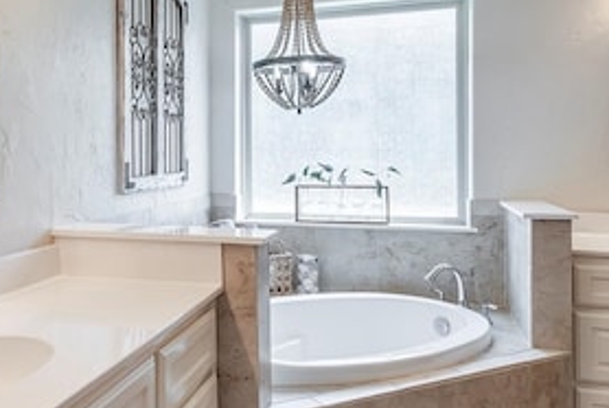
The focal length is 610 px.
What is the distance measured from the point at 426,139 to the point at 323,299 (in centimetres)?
101

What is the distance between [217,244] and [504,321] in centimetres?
166

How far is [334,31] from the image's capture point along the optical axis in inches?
131

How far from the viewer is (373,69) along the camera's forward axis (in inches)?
131

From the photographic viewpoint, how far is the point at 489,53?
312 centimetres

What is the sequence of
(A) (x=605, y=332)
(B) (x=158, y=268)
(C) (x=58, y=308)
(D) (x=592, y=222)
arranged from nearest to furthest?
1. (C) (x=58, y=308)
2. (B) (x=158, y=268)
3. (A) (x=605, y=332)
4. (D) (x=592, y=222)

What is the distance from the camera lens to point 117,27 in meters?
2.19

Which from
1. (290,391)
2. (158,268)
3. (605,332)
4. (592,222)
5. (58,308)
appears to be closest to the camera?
(58,308)

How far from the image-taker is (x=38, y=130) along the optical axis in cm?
171

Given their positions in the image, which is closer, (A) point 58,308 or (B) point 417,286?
(A) point 58,308

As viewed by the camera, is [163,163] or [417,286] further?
[417,286]

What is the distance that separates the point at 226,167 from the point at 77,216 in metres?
1.49

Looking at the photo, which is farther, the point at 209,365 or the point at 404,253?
the point at 404,253

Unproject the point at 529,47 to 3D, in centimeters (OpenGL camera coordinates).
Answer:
(103, 75, -309)

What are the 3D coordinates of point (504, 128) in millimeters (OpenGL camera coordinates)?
(926, 374, -3137)

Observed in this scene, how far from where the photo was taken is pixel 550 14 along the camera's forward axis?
3072 millimetres

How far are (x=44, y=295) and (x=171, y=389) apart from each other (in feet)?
1.50

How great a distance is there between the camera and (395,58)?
10.8 feet

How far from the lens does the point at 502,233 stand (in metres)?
3.13

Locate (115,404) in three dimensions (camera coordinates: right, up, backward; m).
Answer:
(-0.35, -0.37, -1.11)

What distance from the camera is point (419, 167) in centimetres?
332

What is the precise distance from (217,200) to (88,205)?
1400mm

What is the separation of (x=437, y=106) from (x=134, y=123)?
5.42 feet
